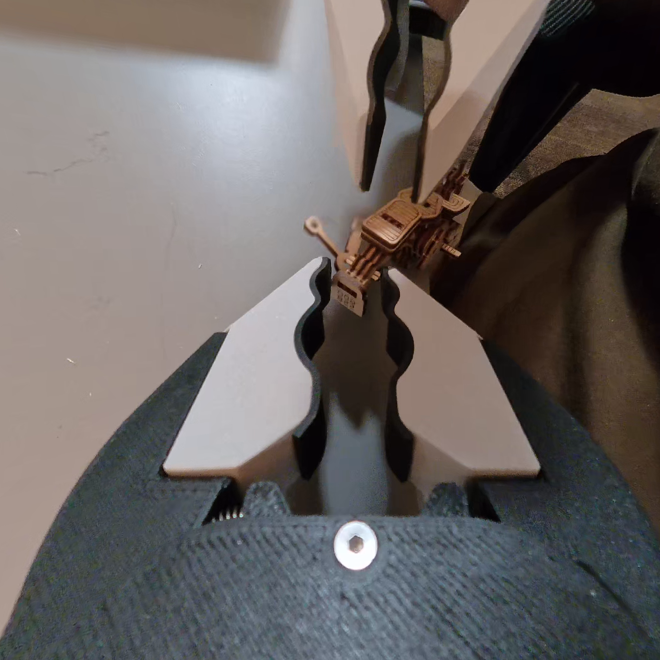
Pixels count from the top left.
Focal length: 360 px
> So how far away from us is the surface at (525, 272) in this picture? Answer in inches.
7.0
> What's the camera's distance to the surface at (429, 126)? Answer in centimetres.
10.3
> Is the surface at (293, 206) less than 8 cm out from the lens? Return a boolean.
false
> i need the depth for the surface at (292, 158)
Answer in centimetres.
18.3
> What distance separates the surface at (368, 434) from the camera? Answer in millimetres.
154
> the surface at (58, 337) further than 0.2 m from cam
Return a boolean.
false
